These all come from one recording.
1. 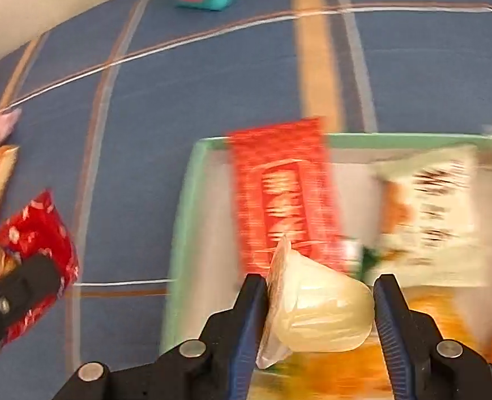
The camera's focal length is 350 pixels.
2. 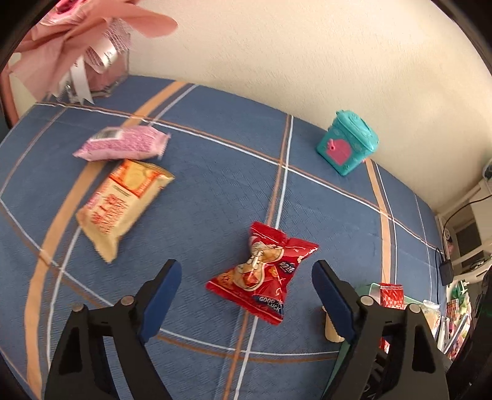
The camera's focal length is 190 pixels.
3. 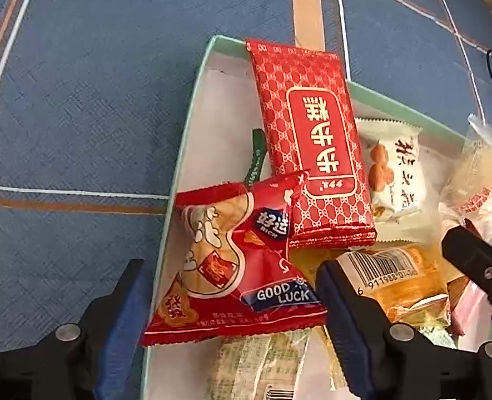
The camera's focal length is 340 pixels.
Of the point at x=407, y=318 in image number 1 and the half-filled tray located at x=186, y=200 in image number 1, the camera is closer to the point at x=407, y=318 in image number 1.
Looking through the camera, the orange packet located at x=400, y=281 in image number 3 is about 15.6 cm away.
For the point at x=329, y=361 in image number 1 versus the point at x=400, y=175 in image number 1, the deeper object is the point at x=400, y=175 in image number 1.
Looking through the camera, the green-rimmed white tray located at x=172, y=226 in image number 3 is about 15.6 cm away.
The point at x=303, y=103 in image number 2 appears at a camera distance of 33.8 cm.
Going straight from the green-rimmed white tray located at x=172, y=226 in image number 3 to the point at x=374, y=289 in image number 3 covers 10.0 cm.
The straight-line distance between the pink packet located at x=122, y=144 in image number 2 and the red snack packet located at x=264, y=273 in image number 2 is 17.7 cm.
